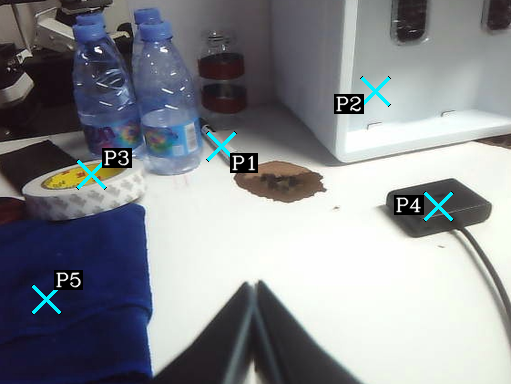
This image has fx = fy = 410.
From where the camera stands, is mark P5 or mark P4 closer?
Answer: Mark P5
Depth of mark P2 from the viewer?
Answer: 46.9 cm
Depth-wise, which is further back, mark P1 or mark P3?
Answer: Mark P1
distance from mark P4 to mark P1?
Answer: 25.6 cm
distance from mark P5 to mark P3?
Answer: 16.3 cm
